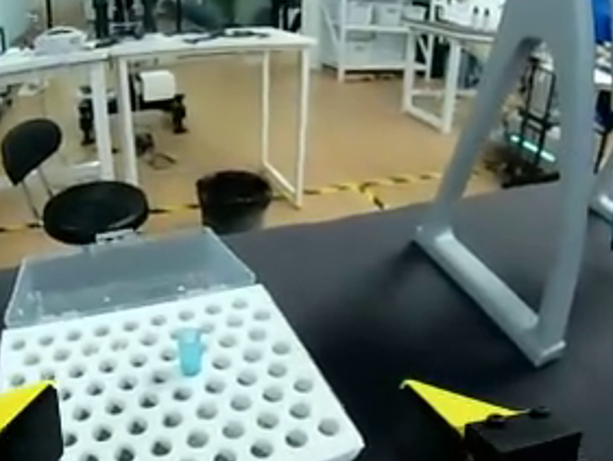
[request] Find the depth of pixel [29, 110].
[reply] approx. 130.4 inches
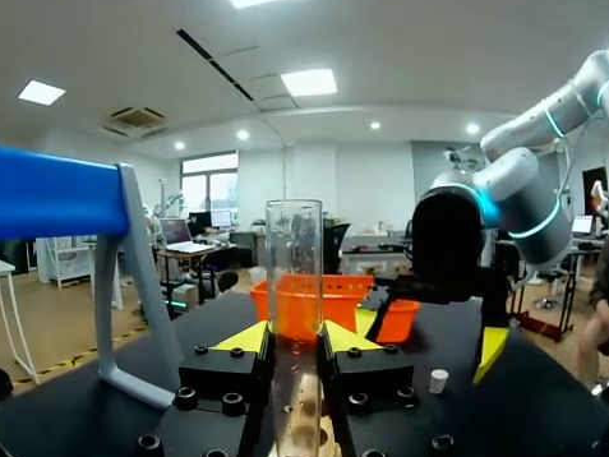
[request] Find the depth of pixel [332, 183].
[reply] approx. 205.1 inches
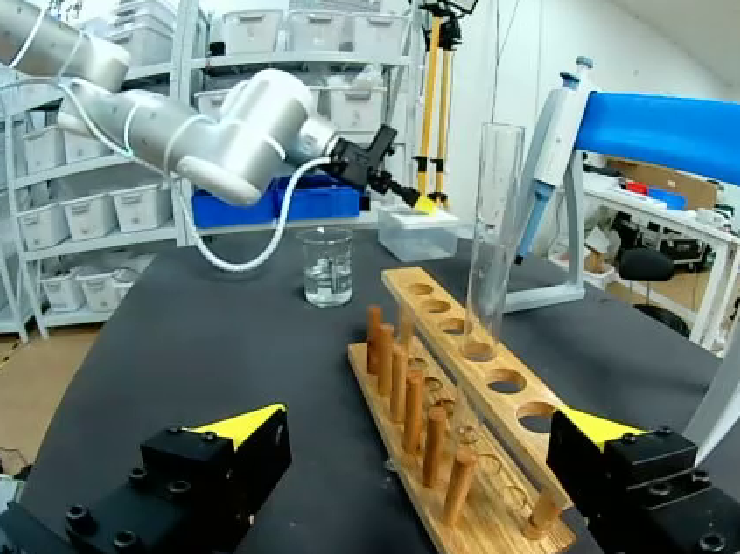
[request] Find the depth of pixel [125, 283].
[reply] approx. 63.0 inches
